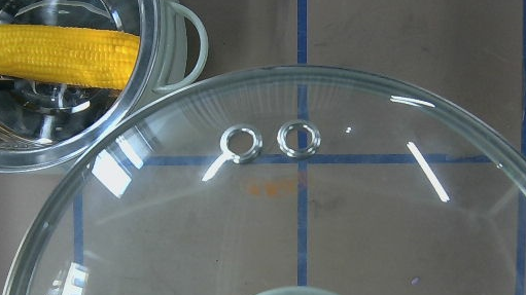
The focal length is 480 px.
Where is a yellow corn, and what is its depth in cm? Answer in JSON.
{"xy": [42, 53], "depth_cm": 40.6}
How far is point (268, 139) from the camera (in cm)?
24.7
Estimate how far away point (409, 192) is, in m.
0.48
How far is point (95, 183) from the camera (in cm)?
21.4
